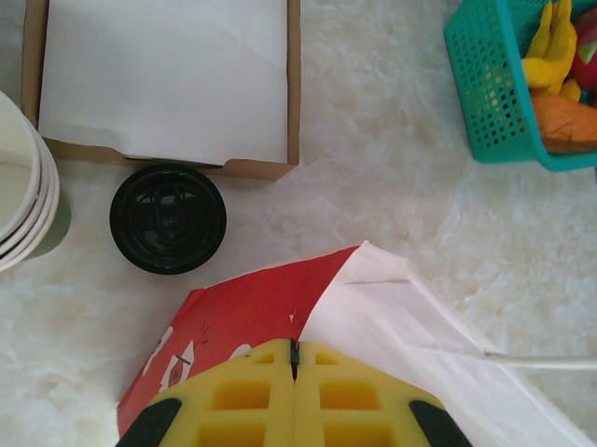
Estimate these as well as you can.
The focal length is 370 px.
Describe the black round lid's position with the gripper's fingertips as the reference point: three values x, y, z in centimeters, camera axes x right, y down, z forward.
(-10.7, -4.7, 21.4)
